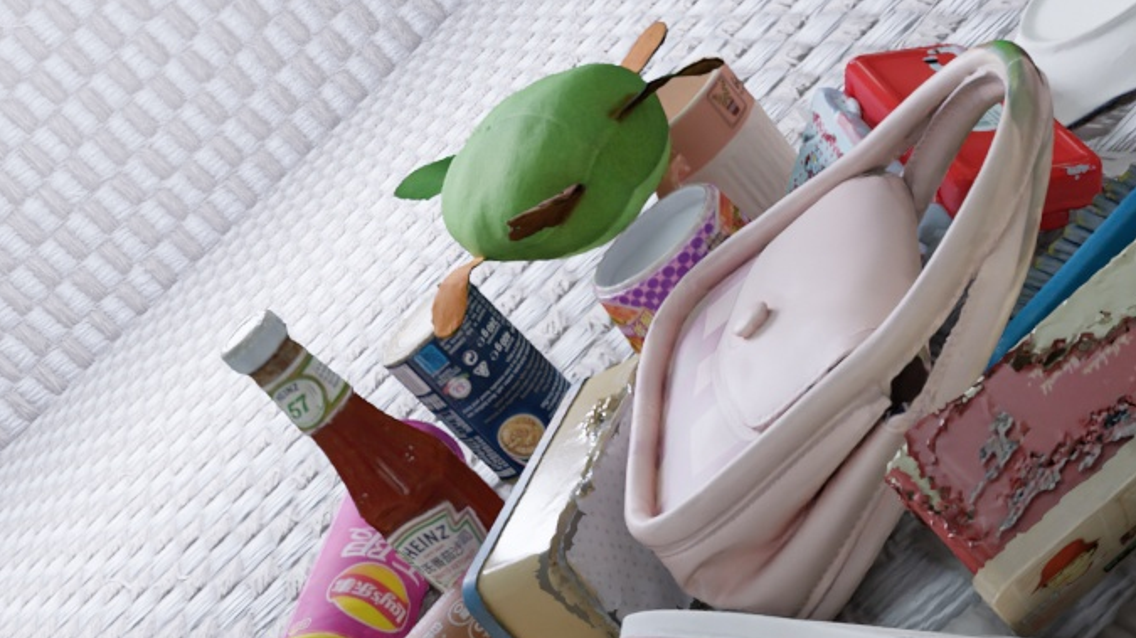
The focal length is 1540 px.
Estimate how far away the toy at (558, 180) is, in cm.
87.0
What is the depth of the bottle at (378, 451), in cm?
78.9
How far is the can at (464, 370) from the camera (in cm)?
94.9
